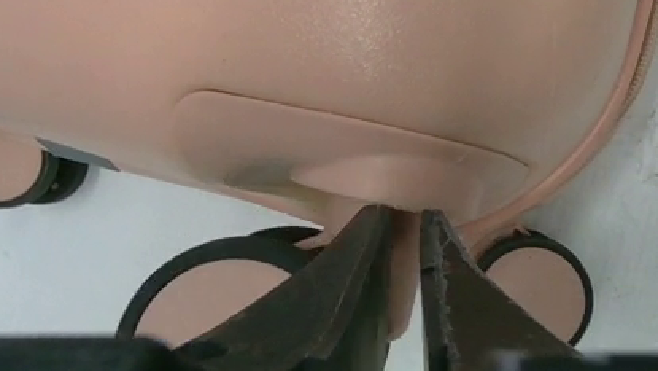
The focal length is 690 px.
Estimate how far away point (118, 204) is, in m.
0.410
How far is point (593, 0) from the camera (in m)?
0.138
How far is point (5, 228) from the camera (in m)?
0.429
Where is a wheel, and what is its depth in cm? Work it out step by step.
Position in the image: (528, 263)
Edges: (501, 240), (590, 318)
Apparent span = √((590 − 501)² + (318 − 240)²) = 118 px
Actual span ≈ 5.6 cm
Distance from the camera = focal length × actual span ÷ apparent span = 690 × 5.6 ÷ 118 = 32.7 cm
